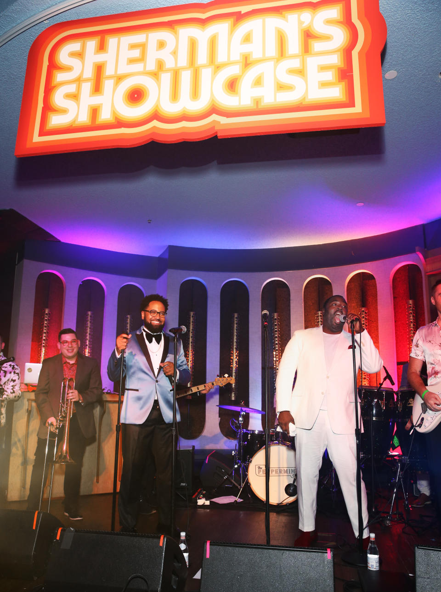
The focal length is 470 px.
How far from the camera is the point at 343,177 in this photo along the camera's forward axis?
6.60m

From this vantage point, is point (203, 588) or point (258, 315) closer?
point (203, 588)

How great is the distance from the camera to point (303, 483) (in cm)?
388

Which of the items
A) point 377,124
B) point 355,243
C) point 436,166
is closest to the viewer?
point 377,124

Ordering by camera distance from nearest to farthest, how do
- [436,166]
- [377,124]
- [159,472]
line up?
[377,124], [159,472], [436,166]

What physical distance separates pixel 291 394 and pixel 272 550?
6.36 feet

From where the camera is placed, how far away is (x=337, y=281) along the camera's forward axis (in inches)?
356

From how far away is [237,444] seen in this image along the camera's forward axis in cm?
743

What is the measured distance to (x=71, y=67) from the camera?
312cm

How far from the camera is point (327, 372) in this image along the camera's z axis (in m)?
4.05

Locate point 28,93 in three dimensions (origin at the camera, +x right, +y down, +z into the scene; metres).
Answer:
(-1.28, -1.35, 3.14)

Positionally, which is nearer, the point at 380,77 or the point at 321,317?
the point at 380,77

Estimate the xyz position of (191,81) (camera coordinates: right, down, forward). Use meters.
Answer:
(-0.18, -1.35, 2.96)

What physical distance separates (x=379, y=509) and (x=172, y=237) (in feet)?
18.8

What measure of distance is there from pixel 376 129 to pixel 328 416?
138 inches

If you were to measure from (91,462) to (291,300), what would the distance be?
15.7ft

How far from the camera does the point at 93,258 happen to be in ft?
31.6

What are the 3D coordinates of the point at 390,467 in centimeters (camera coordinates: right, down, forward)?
(243, 247, 675)

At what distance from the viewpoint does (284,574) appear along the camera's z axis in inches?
87.5

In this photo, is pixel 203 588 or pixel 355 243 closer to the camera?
pixel 203 588

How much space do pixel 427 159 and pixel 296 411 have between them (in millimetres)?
4132

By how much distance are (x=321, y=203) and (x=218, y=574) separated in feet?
20.3

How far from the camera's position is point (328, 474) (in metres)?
6.35
